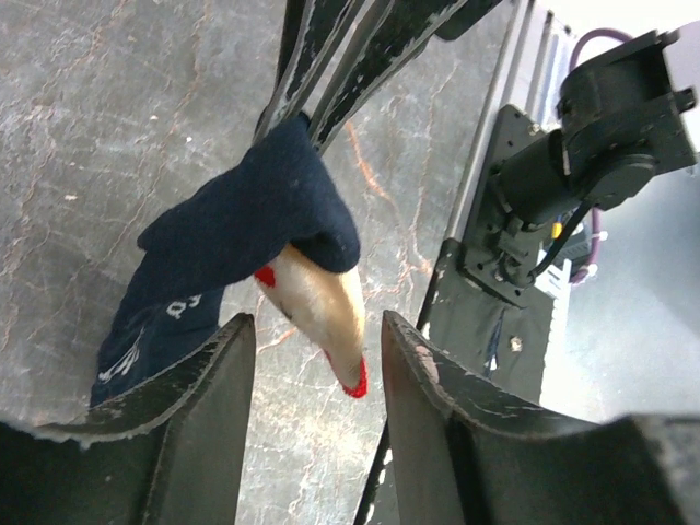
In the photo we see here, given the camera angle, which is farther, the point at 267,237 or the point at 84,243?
the point at 84,243

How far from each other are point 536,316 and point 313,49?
329 mm

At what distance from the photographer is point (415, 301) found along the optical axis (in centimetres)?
33.9

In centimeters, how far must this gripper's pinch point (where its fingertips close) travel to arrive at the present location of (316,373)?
14.4

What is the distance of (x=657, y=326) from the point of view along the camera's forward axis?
1.557 feet

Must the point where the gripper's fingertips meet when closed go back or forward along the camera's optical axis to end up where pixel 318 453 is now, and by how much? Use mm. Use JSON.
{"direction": "forward", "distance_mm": 121}

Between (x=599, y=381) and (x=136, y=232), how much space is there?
380mm

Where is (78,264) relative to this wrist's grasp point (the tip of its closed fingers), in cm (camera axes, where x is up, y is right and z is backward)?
(1.8, -13.1, -8.8)

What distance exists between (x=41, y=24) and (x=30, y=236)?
0.440 feet

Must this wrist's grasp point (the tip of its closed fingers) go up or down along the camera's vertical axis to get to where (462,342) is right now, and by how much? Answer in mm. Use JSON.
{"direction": "down", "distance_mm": 39}

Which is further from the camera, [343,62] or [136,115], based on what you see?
[136,115]

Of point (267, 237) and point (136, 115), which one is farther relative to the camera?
point (136, 115)

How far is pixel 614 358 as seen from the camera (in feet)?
1.398

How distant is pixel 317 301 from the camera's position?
0.382ft

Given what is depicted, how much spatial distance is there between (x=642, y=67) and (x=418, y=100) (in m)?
0.167

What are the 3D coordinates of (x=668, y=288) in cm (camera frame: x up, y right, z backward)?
(-2.7, 33.0, -50.7)

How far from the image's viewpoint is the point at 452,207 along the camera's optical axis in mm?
388

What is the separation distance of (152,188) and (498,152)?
295 mm

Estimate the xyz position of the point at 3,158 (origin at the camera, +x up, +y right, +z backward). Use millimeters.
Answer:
(55, -181, -235)

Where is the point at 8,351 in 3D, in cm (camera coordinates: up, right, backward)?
(-4.2, -16.0, -21.0)

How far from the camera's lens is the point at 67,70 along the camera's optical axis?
0.873 feet

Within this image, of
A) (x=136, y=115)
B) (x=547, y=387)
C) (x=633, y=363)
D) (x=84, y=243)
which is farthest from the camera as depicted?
(x=633, y=363)

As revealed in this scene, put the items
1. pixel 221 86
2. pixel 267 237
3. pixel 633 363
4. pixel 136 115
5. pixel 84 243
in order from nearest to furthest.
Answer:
pixel 267 237
pixel 84 243
pixel 136 115
pixel 221 86
pixel 633 363

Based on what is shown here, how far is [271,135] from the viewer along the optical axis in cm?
12.1

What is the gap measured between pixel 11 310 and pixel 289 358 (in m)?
0.145

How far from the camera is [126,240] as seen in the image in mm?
253

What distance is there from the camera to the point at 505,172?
39.3cm
